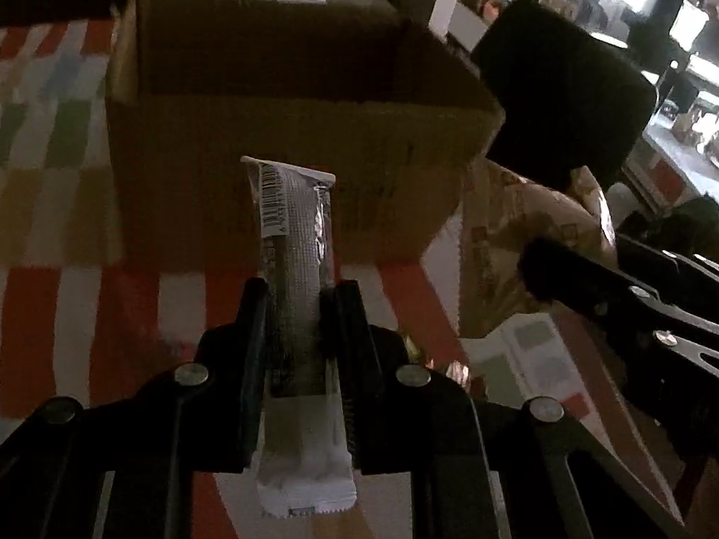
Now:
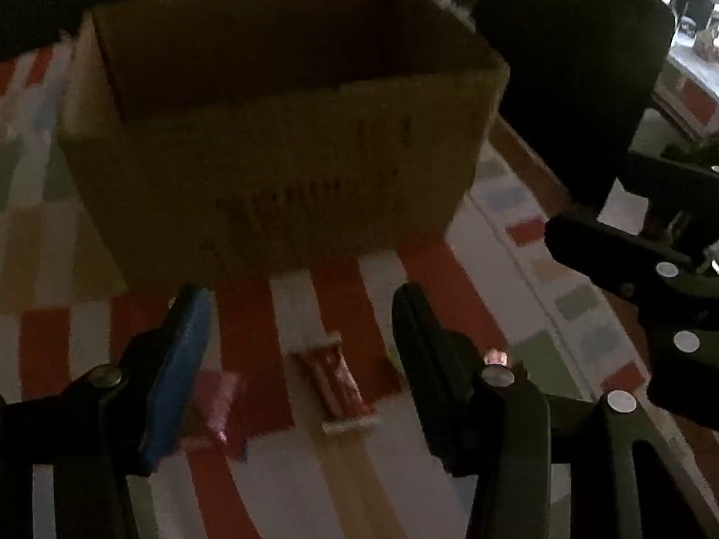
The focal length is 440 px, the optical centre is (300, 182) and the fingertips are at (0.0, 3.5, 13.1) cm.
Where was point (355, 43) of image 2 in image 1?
[365, 70]
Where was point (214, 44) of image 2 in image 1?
[240, 46]
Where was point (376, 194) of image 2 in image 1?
[371, 208]
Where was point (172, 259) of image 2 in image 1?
[178, 237]
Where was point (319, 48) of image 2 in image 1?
[332, 69]
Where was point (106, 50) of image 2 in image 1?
[141, 31]
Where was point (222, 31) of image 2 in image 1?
[250, 36]
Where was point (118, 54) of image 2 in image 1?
[151, 37]
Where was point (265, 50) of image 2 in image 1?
[284, 61]
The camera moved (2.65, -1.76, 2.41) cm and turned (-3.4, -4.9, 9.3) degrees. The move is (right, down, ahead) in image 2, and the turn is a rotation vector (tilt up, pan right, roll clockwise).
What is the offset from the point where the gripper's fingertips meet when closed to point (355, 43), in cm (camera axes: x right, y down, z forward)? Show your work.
Match in image 1: (365, 70)
Lens distortion: small
Corrected for the turn = (365, 70) rotated by (3.4, 4.9, -9.3) degrees = (384, 27)
Parallax in x = 384 - 355 = 29 px
Pixels from centre = 384 - 300 = 84 px
Depth = (focal length * move right - pixels from centre * move ahead) / parallax = (440 * 2.65 - 84 * 2.41) / 29 = (1166 - 202.44) / 29 = 963.56 / 29 = 33.2 cm
Right of the camera: about 4.3 cm
Down from the camera: about -10.8 cm
Offset = (right, down, depth) - fingertips = (4.3, -10.8, 33.2) - (0.0, 3.5, 13.1) = (4.3, -14.3, 20.1) cm
Would closing now pinch that exact spot? no
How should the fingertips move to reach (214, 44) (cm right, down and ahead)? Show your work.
Match in image 1: (240, 46)
Lens distortion: small
Corrected for the turn = (240, 46) rotated by (3.4, 4.9, -9.3) degrees = (254, 27)
Parallax in x = 254 - 214 = 40 px
Pixels from centre = 254 - 300 = -46 px
Depth = (focal length * move right - pixels from centre * move ahead) / parallax = (440 * 2.65 - (-46) * 2.41) / 40 = (1166 - (-110.86)) / 40 = 1276.86 / 40 = 31.9 cm
Right of the camera: about -6.6 cm
Down from the camera: about -10.5 cm
Offset = (right, down, depth) - fingertips = (-6.6, -10.5, 31.9) - (0.0, 3.5, 13.1) = (-6.6, -14.0, 18.8) cm
Would closing now pinch that exact spot? no
